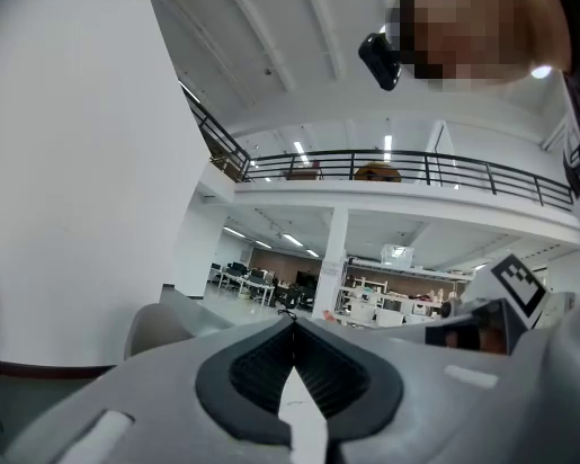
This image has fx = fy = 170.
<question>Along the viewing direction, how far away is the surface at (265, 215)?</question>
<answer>Along the camera's viewing axis, the surface at (265, 215) is 485.1 centimeters out.</answer>
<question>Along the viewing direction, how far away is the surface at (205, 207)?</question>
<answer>Along the camera's viewing axis, the surface at (205, 207) is 461.7 centimeters out.</answer>
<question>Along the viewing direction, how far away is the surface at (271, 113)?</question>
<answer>Along the camera's viewing axis, the surface at (271, 113) is 454.4 centimeters out.</answer>
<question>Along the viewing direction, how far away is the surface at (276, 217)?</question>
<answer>Along the camera's viewing axis, the surface at (276, 217) is 485.9 centimeters out.</answer>
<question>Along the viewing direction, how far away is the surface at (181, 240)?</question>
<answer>Along the camera's viewing axis, the surface at (181, 240) is 406.5 centimeters out.</answer>
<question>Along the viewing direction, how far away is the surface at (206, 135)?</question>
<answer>Along the camera's viewing axis, the surface at (206, 135) is 313.6 centimeters out.</answer>
